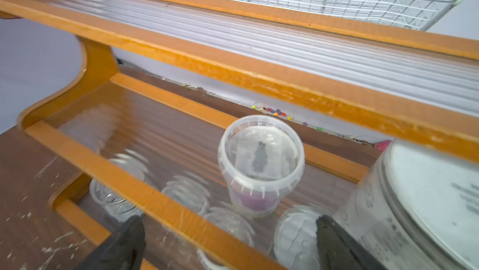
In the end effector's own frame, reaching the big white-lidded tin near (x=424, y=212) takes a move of 89 mm to the right, 11 mm up and 0 mm forward.
